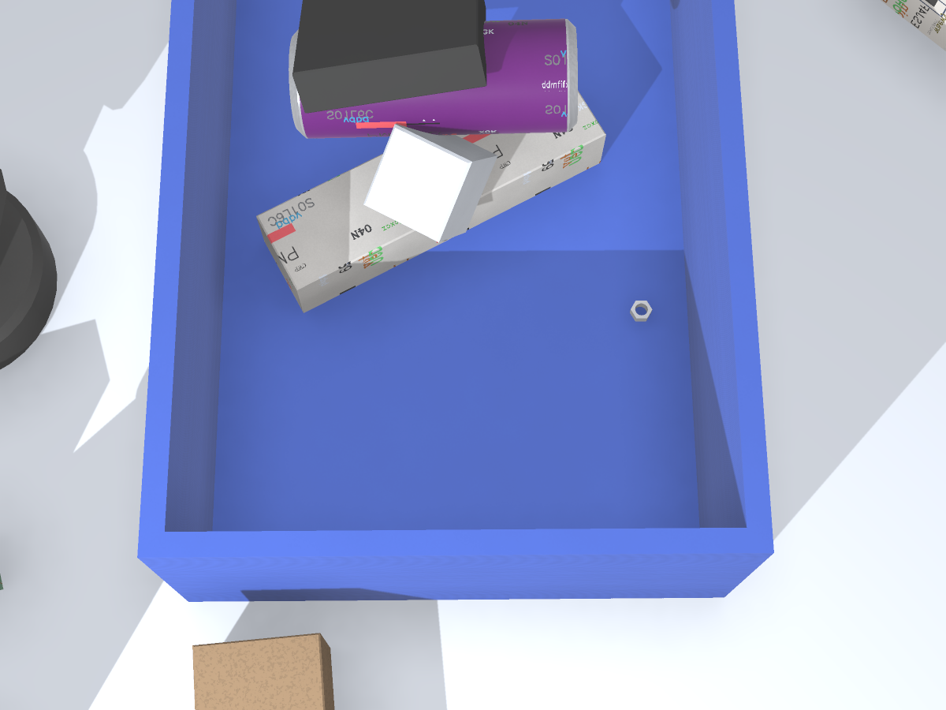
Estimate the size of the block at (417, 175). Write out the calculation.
Actual size ≈ 5.2 cm
Edge pixels: (381, 160), (477, 201)
Size in the image = √((477 − 381)² + (201 − 160)²) = 104 px
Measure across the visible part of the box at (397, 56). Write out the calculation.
Actual size ≈ 8.8 cm
Edge pixels: (295, 56), (485, 56)
Size in the image = 485 − 295 = 190 px
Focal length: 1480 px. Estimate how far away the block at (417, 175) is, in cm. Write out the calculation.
Depth = focal length × actual size ÷ size in the image = 1480 × 5.2 ÷ 104 = 74.0 cm
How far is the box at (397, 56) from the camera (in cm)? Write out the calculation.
Depth = focal length × actual size ÷ size in the image = 1480 × 8.8 ÷ 190 = 68.5 cm
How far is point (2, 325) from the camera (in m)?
0.723
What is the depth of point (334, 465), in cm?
73.6
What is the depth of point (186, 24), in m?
0.679
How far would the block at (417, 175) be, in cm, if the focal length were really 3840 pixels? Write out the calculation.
Depth = focal length × actual size ÷ size in the image = 3840 × 5.2 ÷ 104 = 192.0 cm
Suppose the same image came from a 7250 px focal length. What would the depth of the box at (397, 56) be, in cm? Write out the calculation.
Depth = focal length × actual size ÷ size in the image = 7250 × 8.8 ÷ 190 = 335.8 cm
